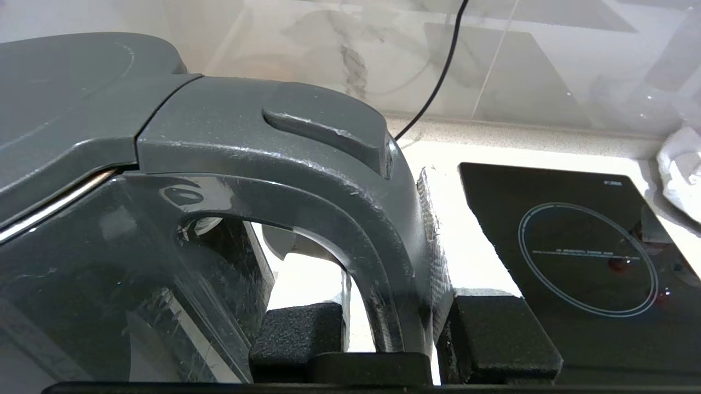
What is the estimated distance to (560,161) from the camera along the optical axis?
0.638 m

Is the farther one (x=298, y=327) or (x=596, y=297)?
(x=596, y=297)

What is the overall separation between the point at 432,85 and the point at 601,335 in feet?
1.390

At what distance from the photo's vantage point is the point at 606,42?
0.520 m

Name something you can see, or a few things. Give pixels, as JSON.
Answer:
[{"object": "electric kettle", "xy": [164, 180]}]

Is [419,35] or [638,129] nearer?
[419,35]

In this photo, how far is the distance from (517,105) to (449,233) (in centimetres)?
60.8

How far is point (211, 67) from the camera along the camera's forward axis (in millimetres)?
568

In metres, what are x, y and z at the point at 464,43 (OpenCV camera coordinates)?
(0.171, -0.239, 0.529)

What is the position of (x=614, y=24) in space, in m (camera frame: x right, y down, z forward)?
(0.378, -0.255, 0.500)

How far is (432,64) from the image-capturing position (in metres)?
0.556

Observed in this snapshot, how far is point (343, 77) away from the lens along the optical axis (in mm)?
578

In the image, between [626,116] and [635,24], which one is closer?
[635,24]

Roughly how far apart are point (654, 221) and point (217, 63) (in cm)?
74.1

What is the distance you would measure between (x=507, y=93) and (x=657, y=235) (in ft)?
1.044

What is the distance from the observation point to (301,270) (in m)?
0.085

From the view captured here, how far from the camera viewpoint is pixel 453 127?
2.085 feet

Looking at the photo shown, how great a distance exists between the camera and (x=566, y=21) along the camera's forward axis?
500 mm
